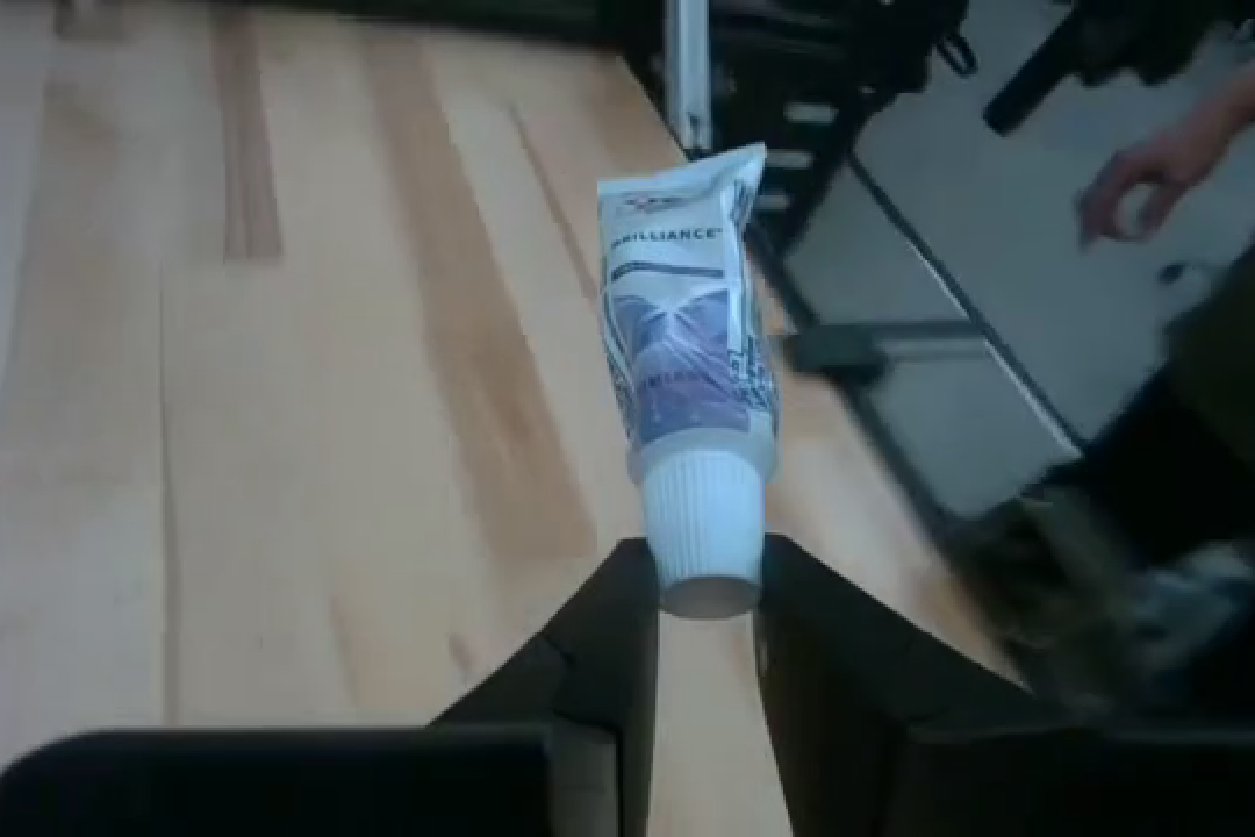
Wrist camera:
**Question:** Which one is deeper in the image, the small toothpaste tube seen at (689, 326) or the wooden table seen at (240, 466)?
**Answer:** wooden table

